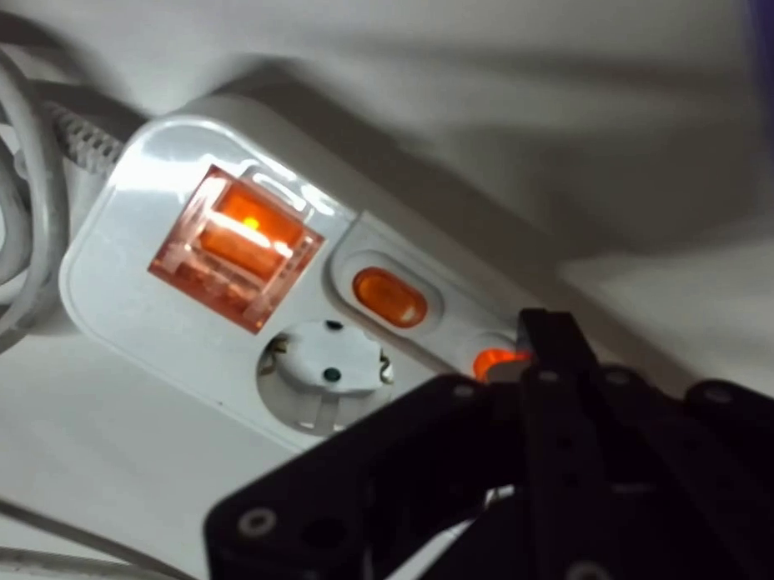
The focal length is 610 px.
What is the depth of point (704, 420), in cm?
11.6
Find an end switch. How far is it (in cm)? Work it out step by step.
Position in the image: (390, 297)
Endpoints: (356, 275), (423, 320)
Span in pixels = sqrt((423 - 356)^2 + (320 - 275)^2) = 81 px
Real span ≈ 2.2 cm
Distance from the camera = focal length * real span / span in pixels = 610 * 2.2 / 81 = 16.6 cm
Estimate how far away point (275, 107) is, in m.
0.183
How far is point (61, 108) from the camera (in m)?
0.168
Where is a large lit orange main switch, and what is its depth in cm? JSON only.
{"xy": [235, 247], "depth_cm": 15.9}
